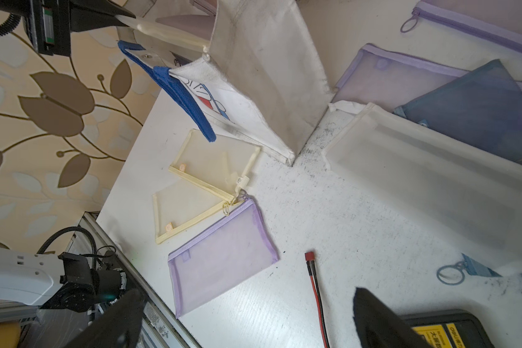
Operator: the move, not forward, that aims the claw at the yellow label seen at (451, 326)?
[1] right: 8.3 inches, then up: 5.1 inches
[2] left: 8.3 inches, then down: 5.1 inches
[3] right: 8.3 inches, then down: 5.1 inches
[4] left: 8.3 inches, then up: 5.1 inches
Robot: [3]
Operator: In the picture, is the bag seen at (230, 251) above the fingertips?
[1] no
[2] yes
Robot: [2]
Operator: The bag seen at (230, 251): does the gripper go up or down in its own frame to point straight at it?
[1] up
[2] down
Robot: [2]
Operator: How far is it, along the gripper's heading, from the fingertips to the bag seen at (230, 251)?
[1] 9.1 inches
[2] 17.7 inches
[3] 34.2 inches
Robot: [1]
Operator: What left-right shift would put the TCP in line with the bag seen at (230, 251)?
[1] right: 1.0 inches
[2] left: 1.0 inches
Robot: [2]
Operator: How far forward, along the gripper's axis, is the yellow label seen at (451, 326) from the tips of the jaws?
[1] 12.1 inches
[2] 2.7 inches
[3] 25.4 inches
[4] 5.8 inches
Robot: [2]
